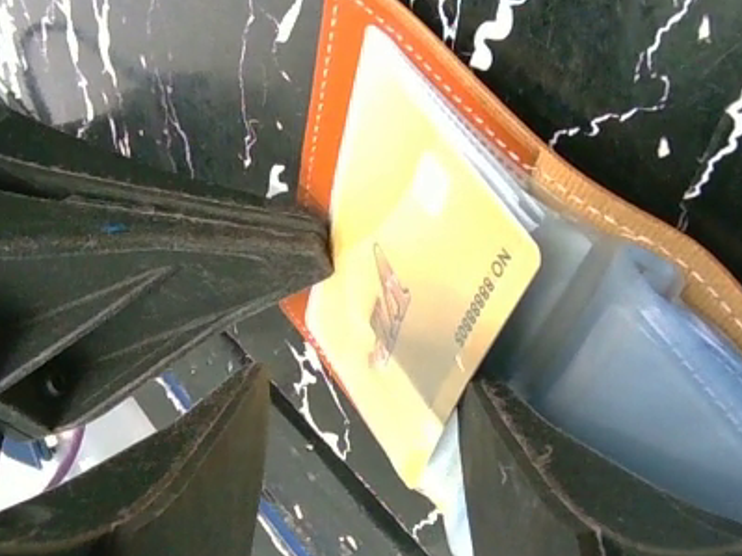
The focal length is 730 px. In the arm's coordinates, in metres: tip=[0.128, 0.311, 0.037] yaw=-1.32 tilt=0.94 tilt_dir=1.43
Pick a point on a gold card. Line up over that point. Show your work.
Gold card: pixel (436, 261)
Spot straight below the gripper: (400, 364)
Offset right in the image ≈ 0.009 m
Offset up in the image ≈ 0.029 m
Image right, in the arm's axes = (cos(yaw), sin(yaw)) = (cos(-1.32), sin(-1.32)) = (0.248, -0.969)
Image up, in the arm's axes = (-sin(yaw), cos(yaw)) = (0.969, 0.248)
Move = offset right × image right + offset up × image up = 0.009 × (0.248, -0.969) + 0.029 × (0.969, 0.248) = (0.030, -0.002) m
New position = tip + move = (0.128, 0.311) + (0.030, -0.002) = (0.158, 0.309) m
Length of the move = √(0.030² + (-0.002)²) = 0.030 m
Lined up to begin with (within 0.02 m)? 0.030 ≥ 0.02, so no
